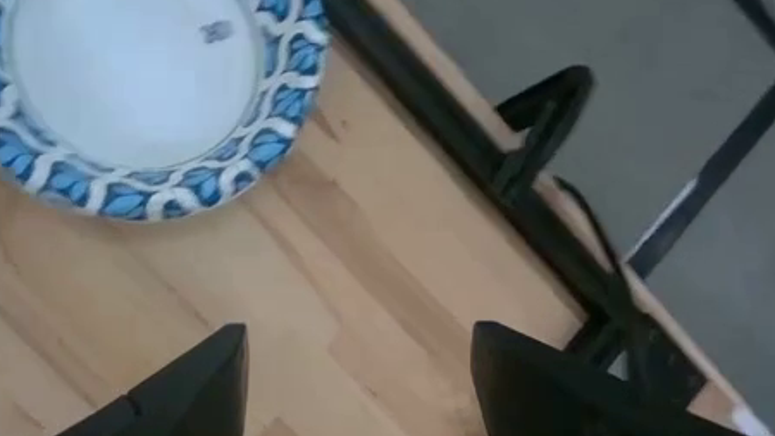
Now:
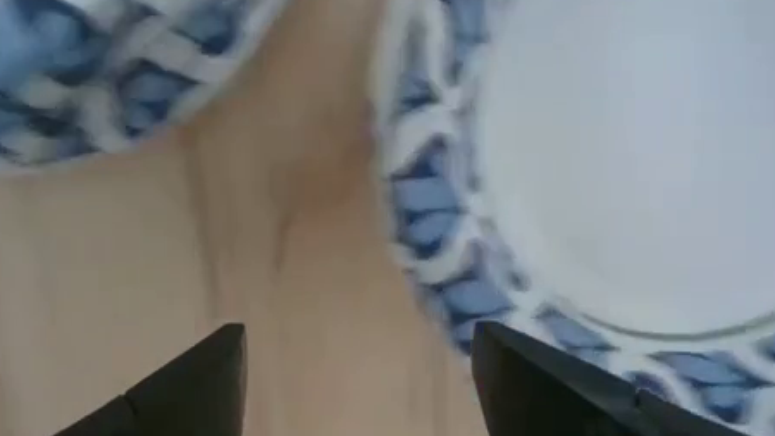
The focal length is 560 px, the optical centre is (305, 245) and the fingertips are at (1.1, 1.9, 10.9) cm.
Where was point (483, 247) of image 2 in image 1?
[62, 161]
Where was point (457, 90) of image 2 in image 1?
[1, 108]
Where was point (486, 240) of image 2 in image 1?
[69, 161]
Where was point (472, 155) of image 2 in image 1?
[40, 133]
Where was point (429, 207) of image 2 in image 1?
[14, 156]
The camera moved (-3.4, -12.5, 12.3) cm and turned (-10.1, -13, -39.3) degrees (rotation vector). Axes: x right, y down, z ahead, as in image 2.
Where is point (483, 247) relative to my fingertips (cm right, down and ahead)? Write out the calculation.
Match in image 1: (62, 161)
Lens distortion: small
Without the rotation = (62, 161) rotated by (10.1, 13, 39.3) degrees = (322, -26)
Disparity in y = -26 - 247 = -273 px
Pixels from centre = -26 - 245 = -271 px
Depth = (focal length · move down - pixels from centre · move ahead) / disparity = (560 · (-12.5) - (-271) · 12.3) / (-273) = (-7000 - (-3333.3)) / (-273) = -3666.7 / (-273) = 13.4 cm
Right of the camera = (x - centre x) · depth / focal length = (483 - 305) · 13.4 / 560 = 4.3 cm
Down from the camera = (y - centre y) · depth / focal length = (247 - 245) · 13.4 / 560 = 0.0 cm
Offset = (right, down, depth) - fingertips = (4.3, 0.0, 13.4) - (1.1, 1.9, 10.9) = (3.2, -1.9, 2.5) cm
Is that point where the fingertips would close? no
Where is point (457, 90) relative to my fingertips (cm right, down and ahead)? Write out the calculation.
Match in image 1: (1, 108)
Lens distortion: small
Without the rotation = (1, 108) rotated by (10.1, 13, 39.3) degrees = (308, -109)
Disparity in y = -109 - 90 = -199 px
Pixels from centre = -109 - 245 = -354 px
Depth = (focal length · move down - pixels from centre · move ahead) / disparity = (560 · (-12.5) - (-354) · 12.3) / (-199) = (-7000 - (-4354.2)) / (-199) = -2645.8 / (-199) = 13.3 cm
Right of the camera = (x - centre x) · depth / focal length = (457 - 305) · 13.3 / 560 = 3.6 cm
Down from the camera = (y - centre y) · depth / focal length = (90 - 245) · 13.3 / 560 = -3.7 cm
Offset = (right, down, depth) - fingertips = (3.6, -3.7, 13.3) - (1.1, 1.9, 10.9) = (2.5, -5.6, 2.4) cm
Is that point where the fingertips would close? no
